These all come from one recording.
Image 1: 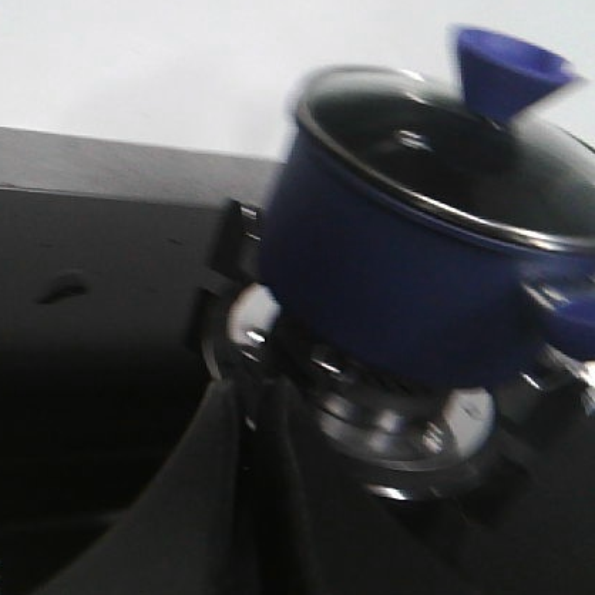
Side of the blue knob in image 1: right.
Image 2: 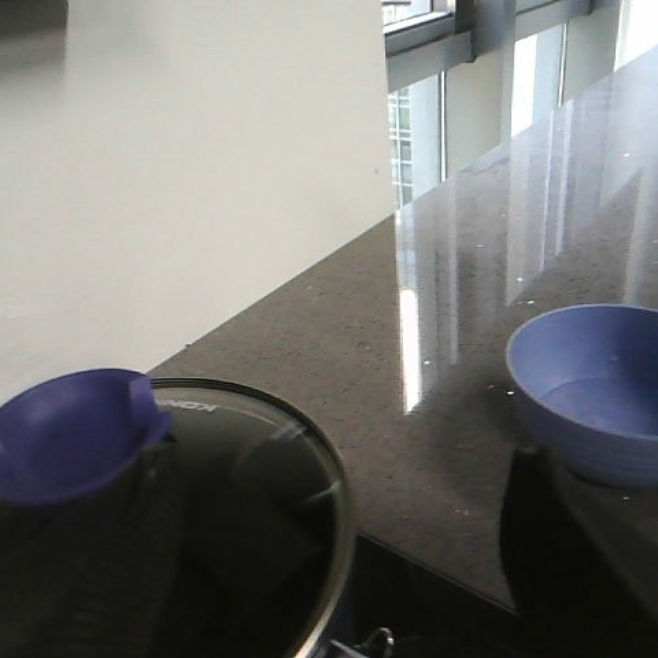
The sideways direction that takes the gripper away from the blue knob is right.
